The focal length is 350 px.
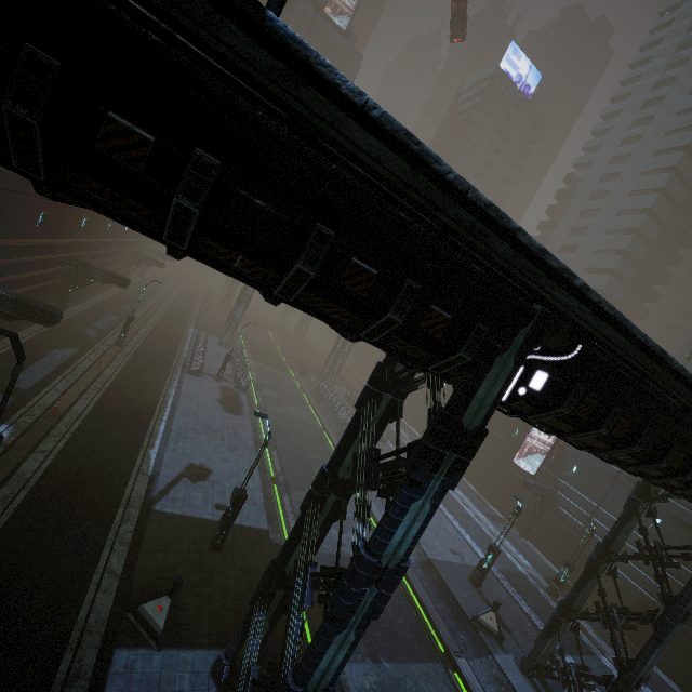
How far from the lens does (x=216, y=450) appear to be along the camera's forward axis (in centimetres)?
1942

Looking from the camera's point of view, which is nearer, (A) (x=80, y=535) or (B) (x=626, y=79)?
(A) (x=80, y=535)

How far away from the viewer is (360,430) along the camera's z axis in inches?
316

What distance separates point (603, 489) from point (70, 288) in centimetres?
4167

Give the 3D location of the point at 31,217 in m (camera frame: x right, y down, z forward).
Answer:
(-15.39, -6.28, 16.95)

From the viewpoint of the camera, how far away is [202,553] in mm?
12805

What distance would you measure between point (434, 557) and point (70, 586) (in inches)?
684

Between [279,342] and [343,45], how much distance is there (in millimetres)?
49255

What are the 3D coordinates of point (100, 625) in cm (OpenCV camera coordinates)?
(-654, 743, 920)

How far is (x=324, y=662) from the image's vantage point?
6617 millimetres

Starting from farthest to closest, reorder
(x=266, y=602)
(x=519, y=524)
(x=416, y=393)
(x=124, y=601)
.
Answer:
(x=416, y=393)
(x=519, y=524)
(x=124, y=601)
(x=266, y=602)

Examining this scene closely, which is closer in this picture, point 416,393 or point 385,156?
point 385,156

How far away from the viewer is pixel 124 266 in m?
39.6

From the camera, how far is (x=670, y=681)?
20.0 metres

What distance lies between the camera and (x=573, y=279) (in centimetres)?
416

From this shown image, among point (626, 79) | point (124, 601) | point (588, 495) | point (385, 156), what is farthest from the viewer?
point (626, 79)

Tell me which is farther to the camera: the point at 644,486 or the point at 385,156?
the point at 644,486

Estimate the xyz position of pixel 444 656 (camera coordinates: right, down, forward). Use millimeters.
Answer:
(4276, 13434, 14953)

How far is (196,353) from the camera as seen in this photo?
3150 cm

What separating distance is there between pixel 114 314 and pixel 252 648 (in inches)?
1250

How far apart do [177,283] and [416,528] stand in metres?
65.4

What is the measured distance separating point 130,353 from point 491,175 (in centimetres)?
7406

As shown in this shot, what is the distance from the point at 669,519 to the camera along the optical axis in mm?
22906
